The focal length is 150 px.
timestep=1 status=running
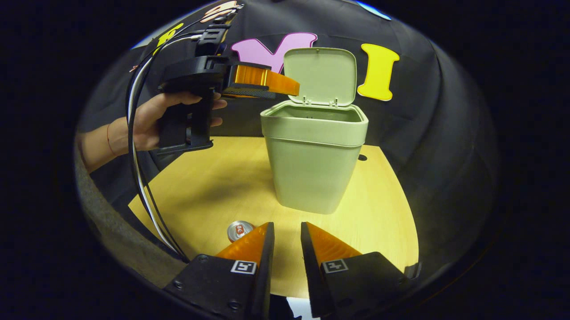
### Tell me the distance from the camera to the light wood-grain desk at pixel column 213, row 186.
Depth: 46.2 cm.

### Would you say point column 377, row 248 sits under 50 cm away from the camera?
Yep.

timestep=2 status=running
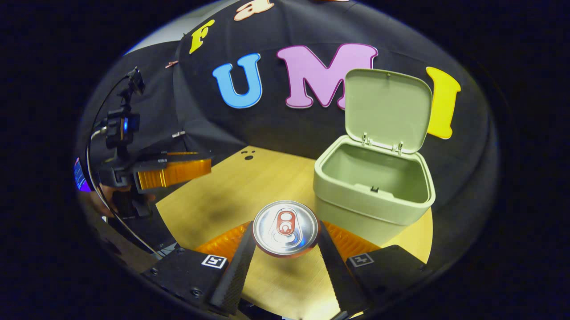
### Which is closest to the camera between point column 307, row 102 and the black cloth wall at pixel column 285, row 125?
point column 307, row 102

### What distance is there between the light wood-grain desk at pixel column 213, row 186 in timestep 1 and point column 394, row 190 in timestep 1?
Around 64.1 cm.

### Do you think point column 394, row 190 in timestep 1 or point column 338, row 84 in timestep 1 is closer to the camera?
Point column 338, row 84 in timestep 1.

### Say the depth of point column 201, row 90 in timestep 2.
Its depth is about 60.0 cm.

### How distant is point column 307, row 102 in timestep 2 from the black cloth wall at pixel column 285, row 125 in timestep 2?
Best guess: 17.7 cm.

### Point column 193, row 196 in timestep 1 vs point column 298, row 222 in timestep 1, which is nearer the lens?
That's point column 298, row 222 in timestep 1.

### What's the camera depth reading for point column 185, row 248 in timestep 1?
About 24.1 cm from the camera.

